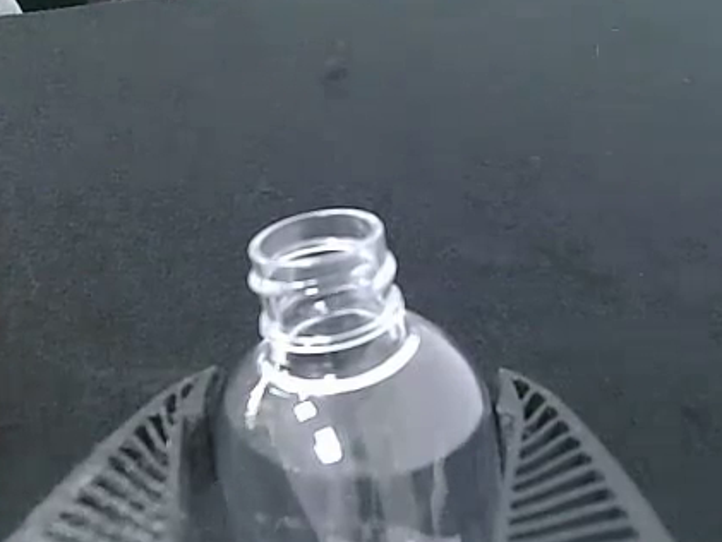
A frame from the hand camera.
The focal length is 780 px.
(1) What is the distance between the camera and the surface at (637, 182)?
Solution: About 34.8 cm
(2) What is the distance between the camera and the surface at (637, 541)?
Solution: About 8.8 cm
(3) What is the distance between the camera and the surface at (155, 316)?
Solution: About 29.2 cm
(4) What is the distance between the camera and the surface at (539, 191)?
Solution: About 34.3 cm
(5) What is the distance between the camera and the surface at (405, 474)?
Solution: About 10.5 cm
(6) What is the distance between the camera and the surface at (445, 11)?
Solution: About 43.8 cm
